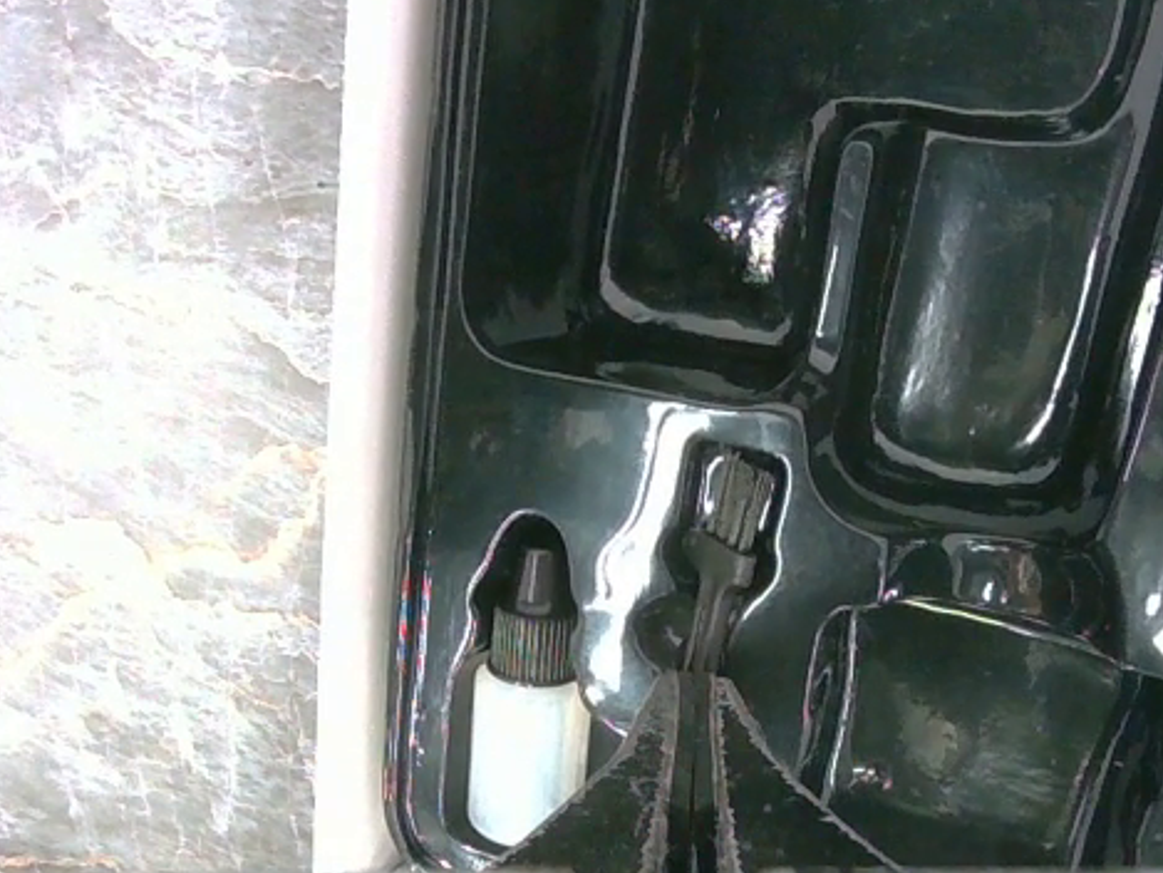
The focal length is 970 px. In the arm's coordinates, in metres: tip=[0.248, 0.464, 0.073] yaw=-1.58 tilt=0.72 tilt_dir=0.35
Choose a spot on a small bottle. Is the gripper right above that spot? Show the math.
Small bottle: at (529, 715)
Where the gripper would land: (708, 685)
Error right in the image ~ -0.031 m
Error up in the image ~ -0.008 m
Image right, in the arm's axes = (cos(yaw), sin(yaw)) = (cos(-1.58), sin(-1.58)) = (-0.009, -1.000)
Image up, in the arm's axes = (-sin(yaw), cos(yaw)) = (1.000, -0.009)
Move = error right * image right + error up * image up = -0.031 * (-0.009, -1.000) + (-0.008) * (1.000, -0.009) = (-0.008, 0.031) m
New position = tip + move = (0.248, 0.464) + (-0.008, 0.031) = (0.240, 0.495) m
Length of the move = sqrt((-0.008)**2 + 0.031**2) = 0.032 m
Lined up (within 0.02 m)? 0.032 >= 0.02, so no
